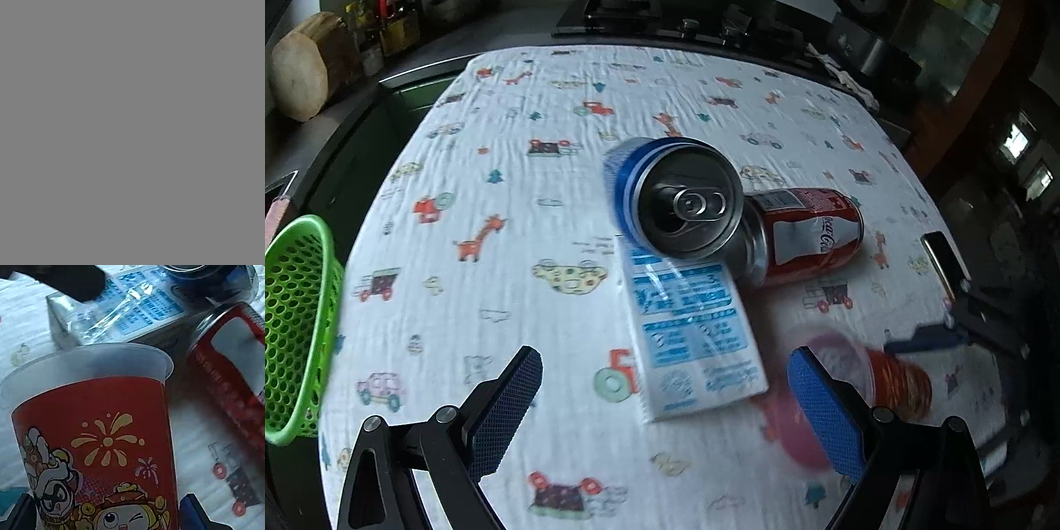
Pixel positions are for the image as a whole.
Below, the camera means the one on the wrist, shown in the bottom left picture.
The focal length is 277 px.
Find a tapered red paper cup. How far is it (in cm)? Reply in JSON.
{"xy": [102, 483], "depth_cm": 9.8}
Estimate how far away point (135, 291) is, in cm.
17.6
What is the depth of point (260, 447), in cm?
15.8
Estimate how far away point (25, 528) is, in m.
0.098
